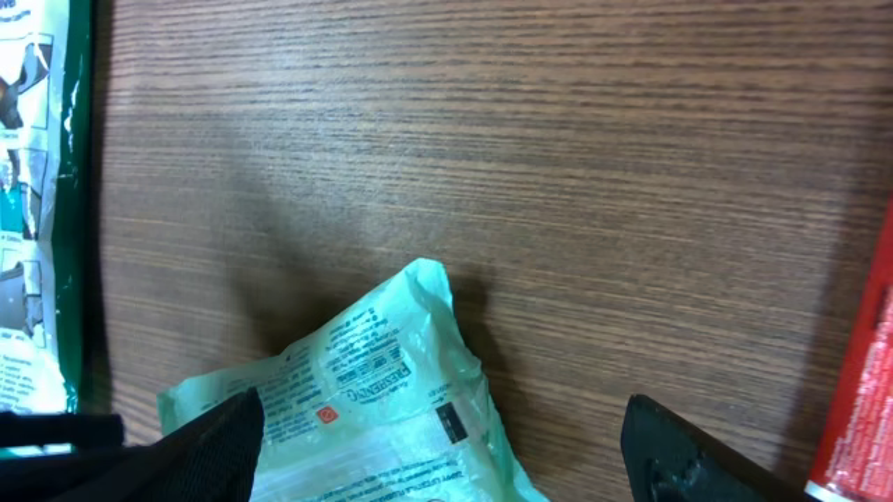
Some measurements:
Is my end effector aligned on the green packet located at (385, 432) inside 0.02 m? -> No
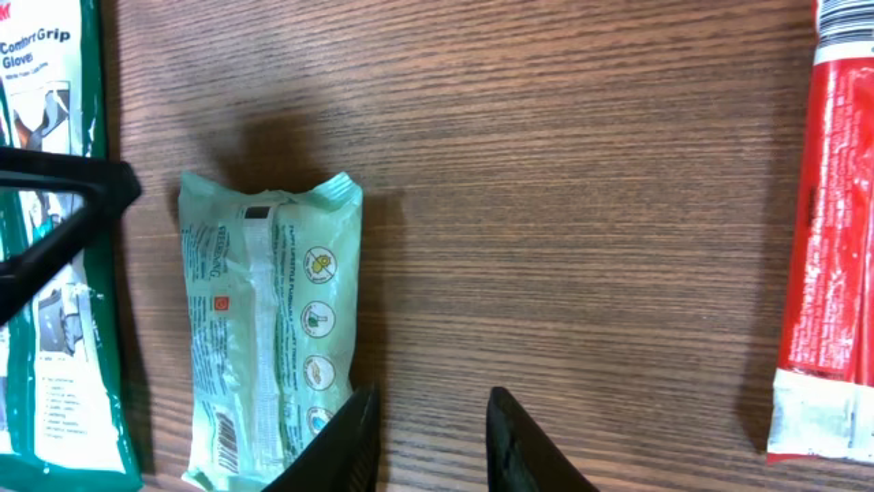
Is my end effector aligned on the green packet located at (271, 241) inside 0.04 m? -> No
